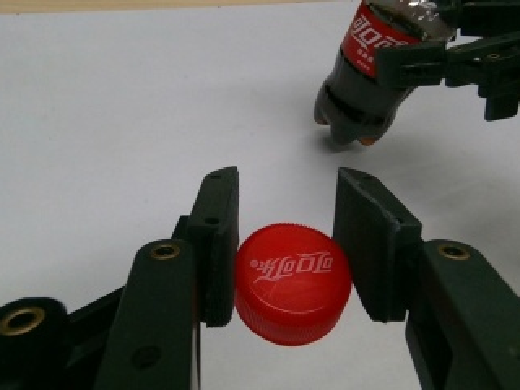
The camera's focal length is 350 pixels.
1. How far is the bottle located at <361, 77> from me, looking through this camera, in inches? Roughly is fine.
Approximately 9 in.
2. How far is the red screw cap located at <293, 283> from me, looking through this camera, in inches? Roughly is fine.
Approximately 3 in.
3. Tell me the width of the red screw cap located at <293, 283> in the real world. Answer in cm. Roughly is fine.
roughly 3 cm
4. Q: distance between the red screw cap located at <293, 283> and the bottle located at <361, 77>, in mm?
I'd say 191 mm.
